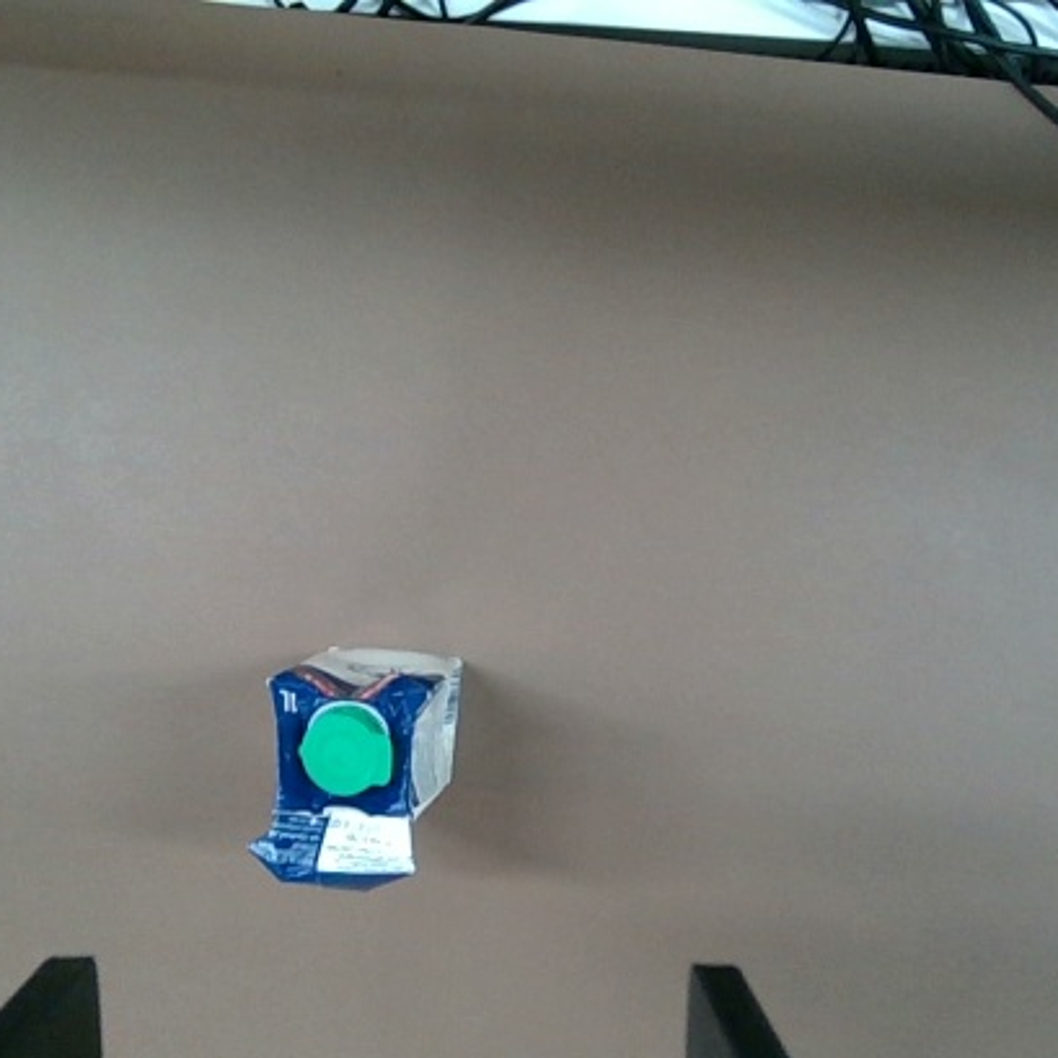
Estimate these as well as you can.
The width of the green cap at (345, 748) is 3.4cm.
